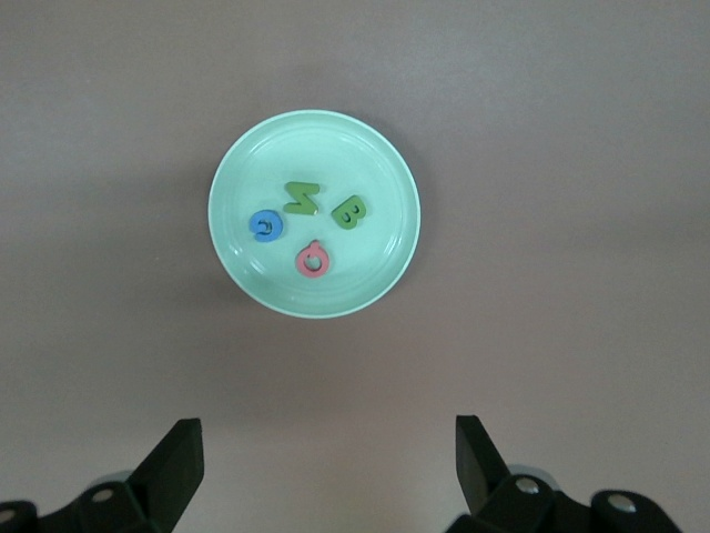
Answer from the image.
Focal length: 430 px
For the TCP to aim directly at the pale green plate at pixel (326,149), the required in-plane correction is 0.016 m to the left and 0.142 m up.
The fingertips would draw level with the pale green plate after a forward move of 0.257 m.
